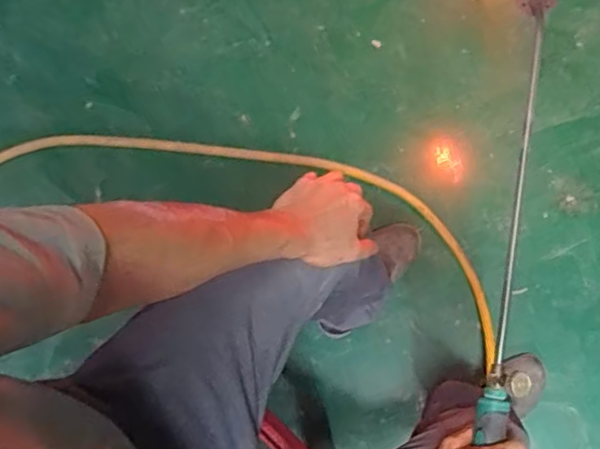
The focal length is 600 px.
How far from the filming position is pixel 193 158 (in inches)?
48.33

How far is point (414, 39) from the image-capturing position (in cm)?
124.6

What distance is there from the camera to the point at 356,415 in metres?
1.07

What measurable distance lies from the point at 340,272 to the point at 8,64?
1.03 m

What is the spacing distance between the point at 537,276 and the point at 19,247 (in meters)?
0.93

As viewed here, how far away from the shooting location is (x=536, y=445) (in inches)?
39.61

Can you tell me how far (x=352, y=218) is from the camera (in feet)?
2.10

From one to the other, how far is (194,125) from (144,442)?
80.2 cm

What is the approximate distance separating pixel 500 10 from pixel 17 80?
1015 millimetres

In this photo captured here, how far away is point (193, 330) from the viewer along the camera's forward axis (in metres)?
0.60

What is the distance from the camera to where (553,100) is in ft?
3.80

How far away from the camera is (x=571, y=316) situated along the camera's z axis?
3.427 ft

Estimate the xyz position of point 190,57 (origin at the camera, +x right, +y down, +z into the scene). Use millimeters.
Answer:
(-212, -341, 1297)

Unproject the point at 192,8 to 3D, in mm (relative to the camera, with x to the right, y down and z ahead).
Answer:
(-212, -449, 1323)

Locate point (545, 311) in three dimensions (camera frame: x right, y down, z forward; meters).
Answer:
(0.457, 0.163, 1.053)

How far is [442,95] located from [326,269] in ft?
2.26

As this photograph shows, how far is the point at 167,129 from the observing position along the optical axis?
1259 mm
